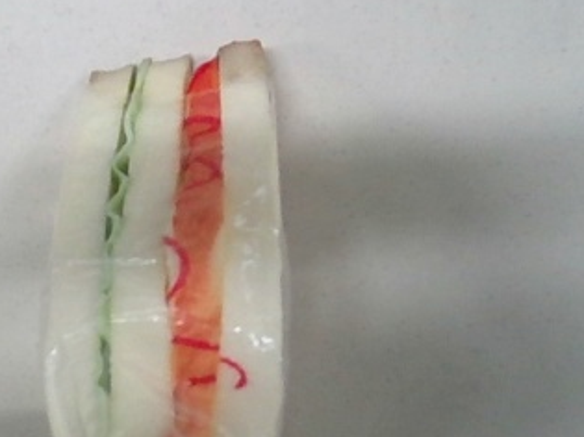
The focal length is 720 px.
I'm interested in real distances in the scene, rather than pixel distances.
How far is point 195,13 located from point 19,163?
62 mm

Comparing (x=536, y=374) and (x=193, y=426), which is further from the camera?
(x=536, y=374)

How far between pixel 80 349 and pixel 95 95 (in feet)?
0.238

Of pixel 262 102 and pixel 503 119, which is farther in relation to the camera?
pixel 503 119

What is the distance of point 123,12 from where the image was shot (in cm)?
18.6

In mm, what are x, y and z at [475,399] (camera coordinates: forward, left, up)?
(218, -54, -54)

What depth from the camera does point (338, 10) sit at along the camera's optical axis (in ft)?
0.629

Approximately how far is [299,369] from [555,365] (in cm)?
7.4

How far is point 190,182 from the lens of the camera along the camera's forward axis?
0.143 metres

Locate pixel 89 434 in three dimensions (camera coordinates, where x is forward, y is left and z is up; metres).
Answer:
(0.125, 0.037, -0.039)

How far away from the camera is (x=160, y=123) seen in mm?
157

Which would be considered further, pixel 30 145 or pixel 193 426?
pixel 30 145

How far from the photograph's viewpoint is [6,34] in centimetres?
18.4

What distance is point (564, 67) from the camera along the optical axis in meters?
0.200

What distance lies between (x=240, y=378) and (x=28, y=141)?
0.101 metres

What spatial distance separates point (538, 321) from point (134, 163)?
0.129 metres

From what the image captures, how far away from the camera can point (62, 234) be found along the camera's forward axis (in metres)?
0.138

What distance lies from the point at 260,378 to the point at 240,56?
8.7 cm

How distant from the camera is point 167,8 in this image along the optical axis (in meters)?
0.188

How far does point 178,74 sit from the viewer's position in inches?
6.95

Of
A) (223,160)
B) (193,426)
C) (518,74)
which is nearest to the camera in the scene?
(193,426)

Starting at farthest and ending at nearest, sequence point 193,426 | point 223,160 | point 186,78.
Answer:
point 186,78
point 223,160
point 193,426

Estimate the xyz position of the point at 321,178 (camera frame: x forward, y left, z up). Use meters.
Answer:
(0.200, -0.007, 0.011)
